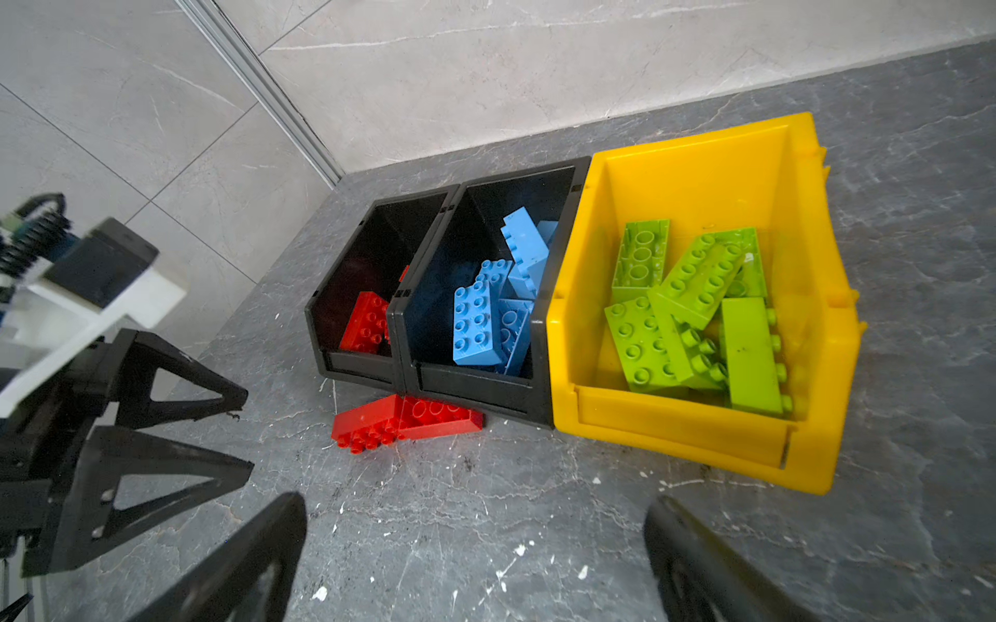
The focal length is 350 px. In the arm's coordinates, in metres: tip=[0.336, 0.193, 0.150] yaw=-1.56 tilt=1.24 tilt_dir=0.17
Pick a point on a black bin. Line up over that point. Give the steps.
Black bin: at (544, 188)
Where the gripper would land: (583, 575)
Error right in the image ≈ 0.034 m (as if seen from straight overhead; perspective puts the point's pixel left of the landing spot)
Error up in the image ≈ 0.235 m
Image right, in the arm's axes = (cos(yaw), sin(yaw)) = (cos(-1.56), sin(-1.56)) = (0.011, -1.000)
Image up, in the arm's axes = (-sin(yaw), cos(yaw)) = (1.000, 0.011)
Move = error right · image right + error up · image up = 0.034 · (0.011, -1.000) + 0.235 · (1.000, 0.011) = (0.235, -0.031) m
New position = tip + move = (0.336, 0.193) + (0.235, -0.031) = (0.571, 0.162) m
Distance to move = √(0.235² + (-0.031)²) = 0.237 m
Lined up before moving (within 0.02 m)? 0.237 ≥ 0.02, so no
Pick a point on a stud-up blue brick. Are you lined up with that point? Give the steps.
Stud-up blue brick: at (475, 307)
Where the gripper would land: (583, 575)
Error right in the image ≈ -0.039 m
Error up in the image ≈ 0.155 m
Image right, in the arm's axes = (cos(yaw), sin(yaw)) = (cos(-1.56), sin(-1.56)) = (0.011, -1.000)
Image up, in the arm's axes = (-sin(yaw), cos(yaw)) = (1.000, 0.011)
Move = error right · image right + error up · image up = -0.039 · (0.011, -1.000) + 0.155 · (1.000, 0.011) = (0.155, 0.041) m
New position = tip + move = (0.336, 0.193) + (0.155, 0.041) = (0.491, 0.234) m
Distance to move = √(0.155² + 0.041²) = 0.160 m
Lined up (within 0.02 m)? 0.160 ≥ 0.02, so no
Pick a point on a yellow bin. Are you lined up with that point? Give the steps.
Yellow bin: at (745, 175)
Where the gripper would land: (583, 575)
Error right in the image ≈ 0.155 m
Error up in the image ≈ 0.181 m
Image right, in the arm's axes = (cos(yaw), sin(yaw)) = (cos(-1.56), sin(-1.56)) = (0.011, -1.000)
Image up, in the arm's axes = (-sin(yaw), cos(yaw)) = (1.000, 0.011)
Move = error right · image right + error up · image up = 0.155 · (0.011, -1.000) + 0.181 · (1.000, 0.011) = (0.183, -0.153) m
New position = tip + move = (0.336, 0.193) + (0.183, -0.153) = (0.519, 0.040) m
Distance to move = √(0.183² + (-0.153)²) = 0.239 m
Lined up (within 0.02 m)? 0.239 ≥ 0.02, so no
